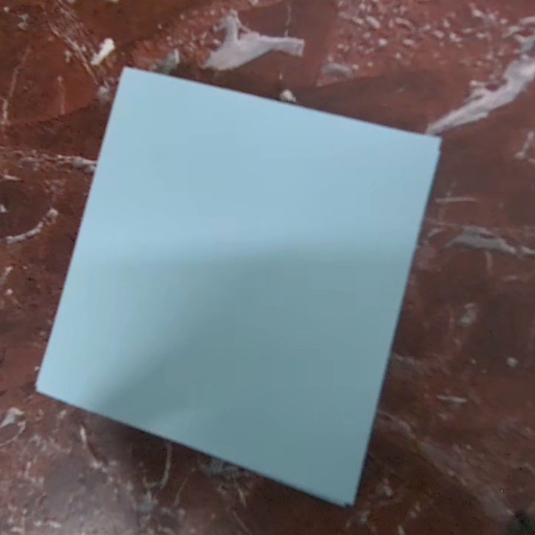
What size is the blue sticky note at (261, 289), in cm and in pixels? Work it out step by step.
Physical size ~ 7.7 cm
Edges: (76, 244), (396, 322)
Size in pixels = sqrt((396 - 76)**2 + (322 - 244)**2) = 329 px
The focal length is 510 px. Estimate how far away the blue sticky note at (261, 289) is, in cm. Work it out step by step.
Depth = focal length * physical size / size in pixels = 510 * 7.7 / 329 = 11.9 cm
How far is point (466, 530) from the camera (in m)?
0.12
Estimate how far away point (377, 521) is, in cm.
11.8
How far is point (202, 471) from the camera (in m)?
0.12
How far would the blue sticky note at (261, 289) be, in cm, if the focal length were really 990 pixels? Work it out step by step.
Depth = focal length * physical size / size in pixels = 990 * 7.7 / 329 = 23.2 cm
